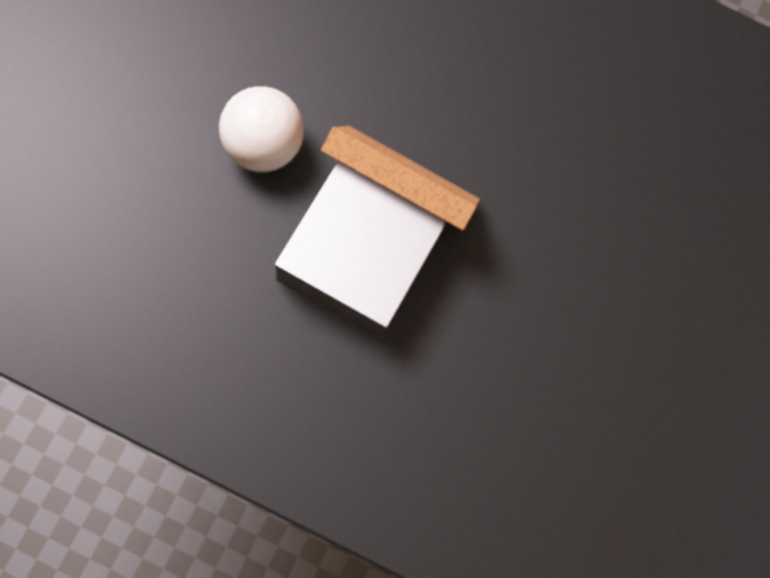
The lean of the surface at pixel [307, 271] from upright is 89 degrees.
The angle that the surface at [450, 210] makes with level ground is 27 degrees.
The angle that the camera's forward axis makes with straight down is 15 degrees.
